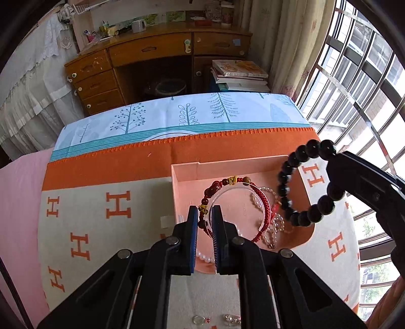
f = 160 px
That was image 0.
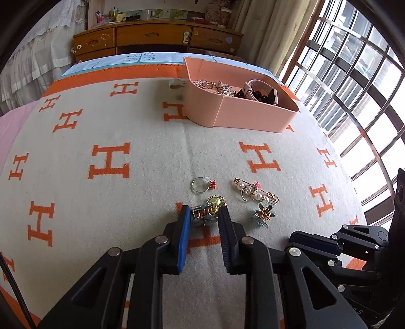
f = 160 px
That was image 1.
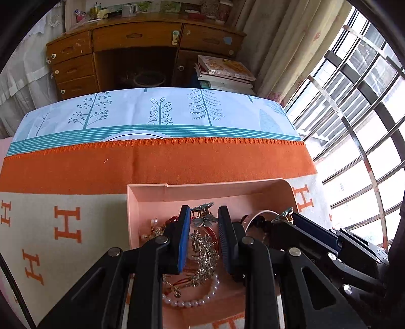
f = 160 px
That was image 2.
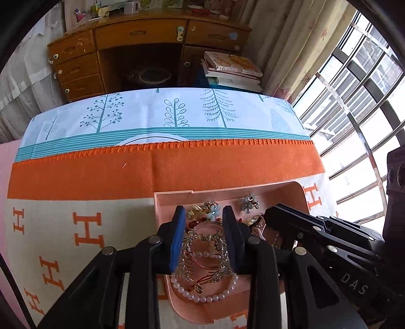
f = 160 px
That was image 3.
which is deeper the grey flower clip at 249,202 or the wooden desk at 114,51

Looks like the wooden desk.

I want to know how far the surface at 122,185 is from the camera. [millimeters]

Estimated at 177 mm.

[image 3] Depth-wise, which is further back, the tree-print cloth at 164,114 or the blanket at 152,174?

The farther one is the tree-print cloth.

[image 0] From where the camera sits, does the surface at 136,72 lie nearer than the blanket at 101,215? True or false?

false

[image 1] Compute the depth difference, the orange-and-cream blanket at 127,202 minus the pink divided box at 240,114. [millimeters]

My estimate is -57 mm.

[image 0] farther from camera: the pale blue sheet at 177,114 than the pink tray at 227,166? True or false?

true

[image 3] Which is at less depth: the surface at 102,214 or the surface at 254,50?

The surface at 102,214, it seems.

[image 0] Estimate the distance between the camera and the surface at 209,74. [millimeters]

807 mm.

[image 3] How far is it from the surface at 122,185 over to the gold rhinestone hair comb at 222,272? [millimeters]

approx 154 mm

